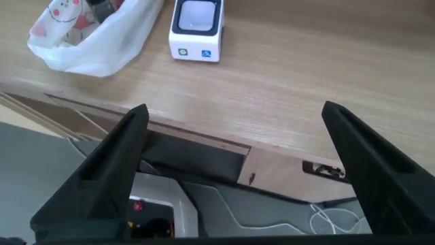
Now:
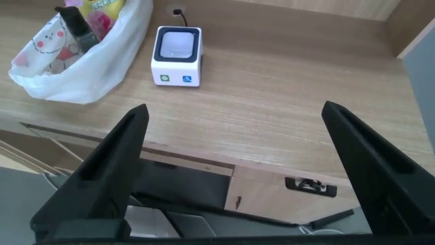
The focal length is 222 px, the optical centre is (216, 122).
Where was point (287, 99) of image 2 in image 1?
[312, 79]
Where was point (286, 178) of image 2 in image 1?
[304, 162]
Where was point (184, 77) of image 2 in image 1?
[203, 51]
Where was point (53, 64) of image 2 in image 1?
[70, 34]
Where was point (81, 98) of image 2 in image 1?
[99, 71]
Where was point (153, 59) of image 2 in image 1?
[172, 31]
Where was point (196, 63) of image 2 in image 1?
[216, 37]
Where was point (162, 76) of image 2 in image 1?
[180, 50]
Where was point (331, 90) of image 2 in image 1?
[362, 70]
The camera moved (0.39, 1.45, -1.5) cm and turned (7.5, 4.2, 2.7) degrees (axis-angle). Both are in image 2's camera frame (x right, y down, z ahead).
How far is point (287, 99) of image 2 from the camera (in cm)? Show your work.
In image 1: (312, 79)
Lens distortion: small
With the camera's turn undone = (312, 79) rotated by (-7.5, -4.2, -2.7) degrees = (290, 105)
Parallax in y = 105 − 99 = 6 px, too small to triangulate
Depth ≈ 46.1 cm
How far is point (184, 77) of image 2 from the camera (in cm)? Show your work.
In image 1: (203, 51)
Lens distortion: small
With the camera's turn undone = (203, 51) rotated by (-7.5, -4.2, -2.7) degrees = (185, 83)
Parallax in y = 83 − 77 = 6 px, too small to triangulate
Depth ≈ 43.8 cm
